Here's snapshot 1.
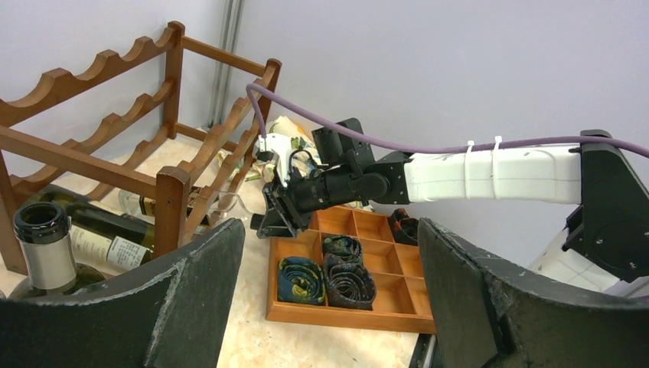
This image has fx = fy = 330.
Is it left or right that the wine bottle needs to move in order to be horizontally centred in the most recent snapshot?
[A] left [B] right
[B]
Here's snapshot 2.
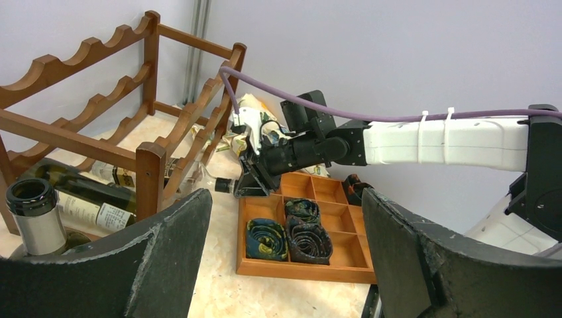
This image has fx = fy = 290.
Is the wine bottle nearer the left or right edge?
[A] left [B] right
[A]
